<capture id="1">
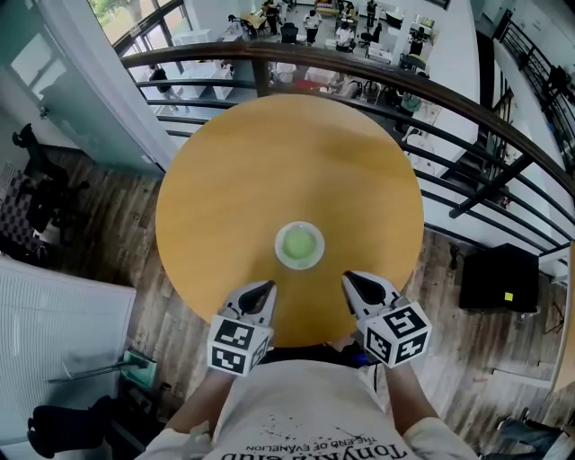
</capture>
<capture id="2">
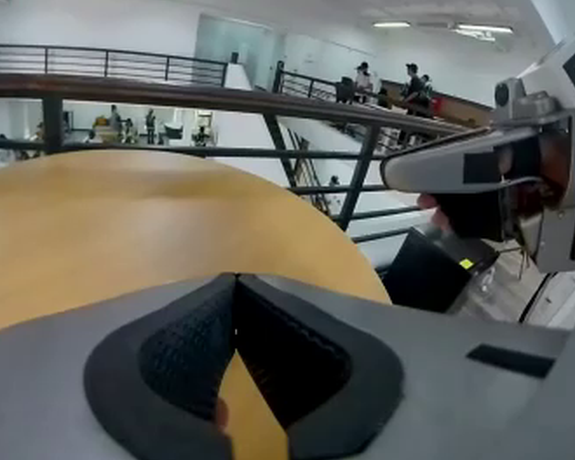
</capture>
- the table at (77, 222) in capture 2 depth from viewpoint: 0.43 m
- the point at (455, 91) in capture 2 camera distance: 5.52 m
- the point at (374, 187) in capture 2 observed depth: 1.44 m
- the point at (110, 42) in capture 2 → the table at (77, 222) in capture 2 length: 6.46 m
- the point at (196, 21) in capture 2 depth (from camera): 4.54 m
